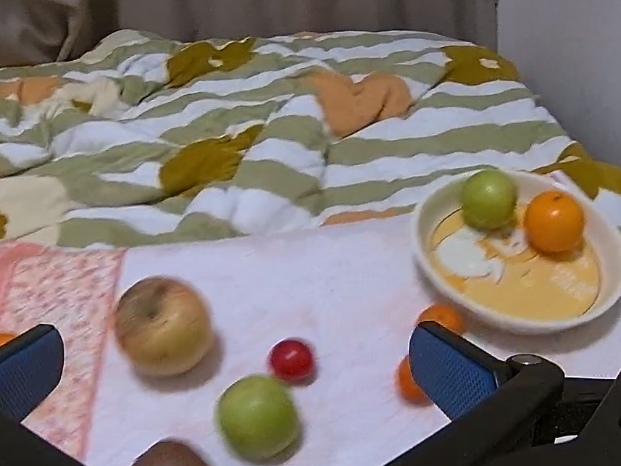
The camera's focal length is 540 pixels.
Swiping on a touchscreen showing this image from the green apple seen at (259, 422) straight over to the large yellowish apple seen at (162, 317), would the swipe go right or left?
left
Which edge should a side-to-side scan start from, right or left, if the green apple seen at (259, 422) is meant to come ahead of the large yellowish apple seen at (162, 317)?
right
